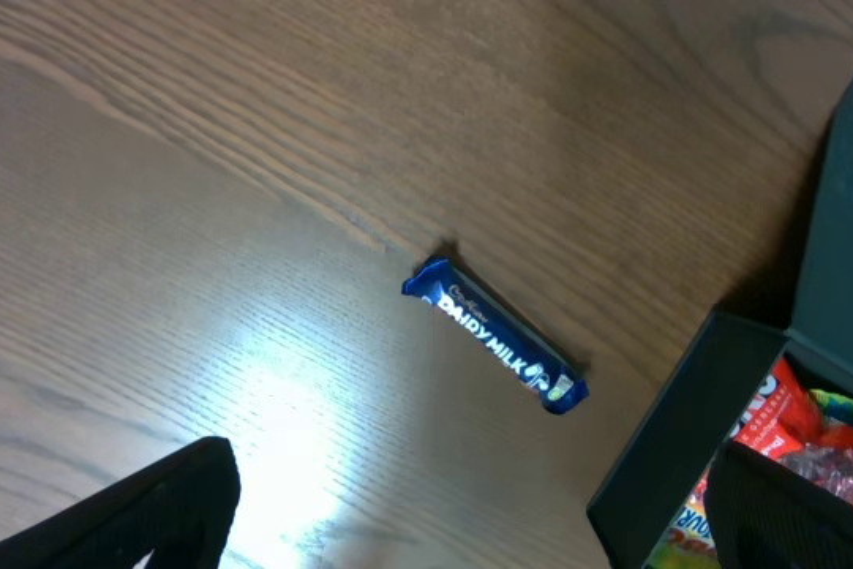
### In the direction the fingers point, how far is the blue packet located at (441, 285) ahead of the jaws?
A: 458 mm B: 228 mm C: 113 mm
B

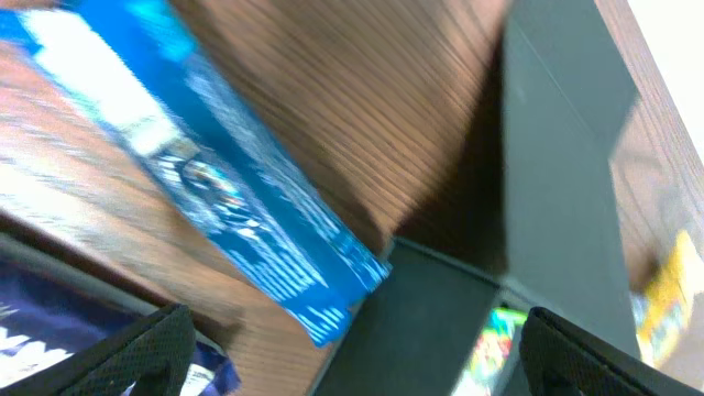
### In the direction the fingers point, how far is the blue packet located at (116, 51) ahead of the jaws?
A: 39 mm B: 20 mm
A

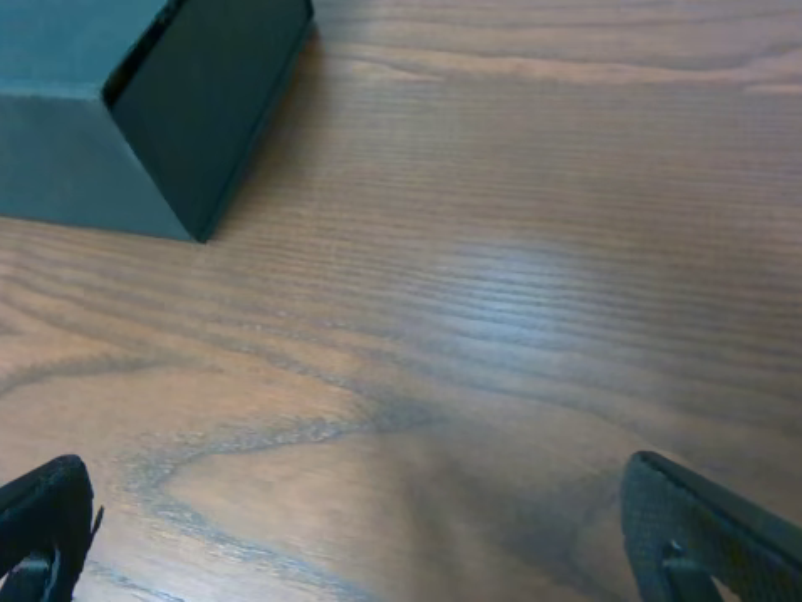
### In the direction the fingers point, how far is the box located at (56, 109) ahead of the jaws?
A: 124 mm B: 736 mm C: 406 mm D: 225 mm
A

